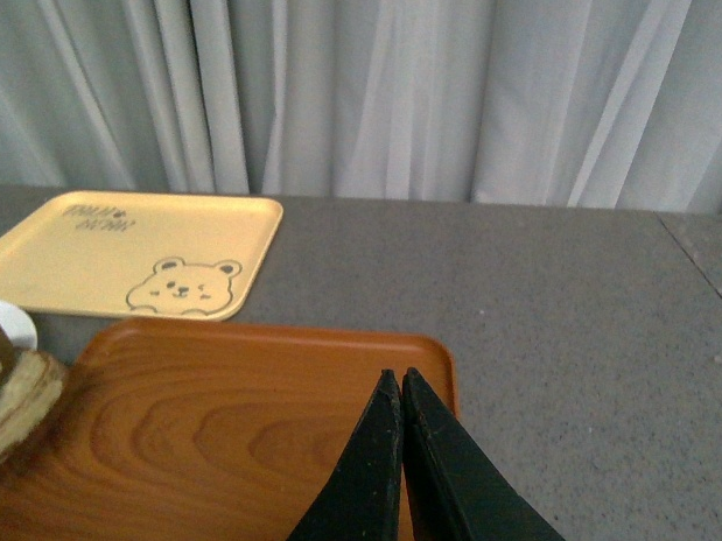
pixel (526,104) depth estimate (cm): 51.5
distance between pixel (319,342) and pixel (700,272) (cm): 42.2
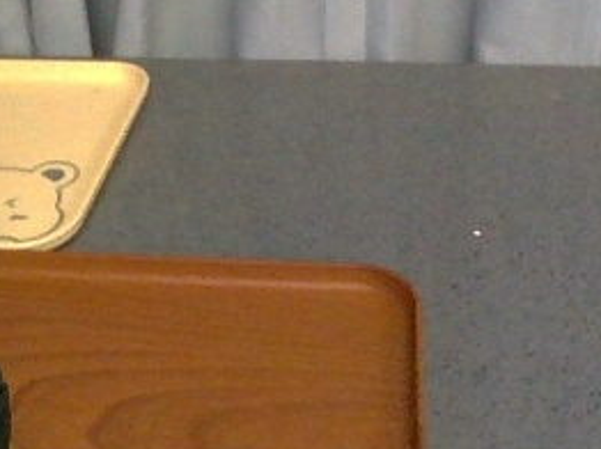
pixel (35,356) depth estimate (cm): 44.9
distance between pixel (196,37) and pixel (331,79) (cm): 12.0
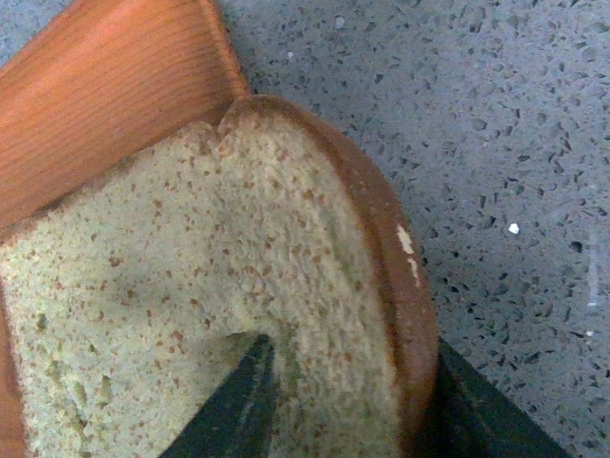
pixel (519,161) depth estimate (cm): 10.8
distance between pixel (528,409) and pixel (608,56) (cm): 8.1
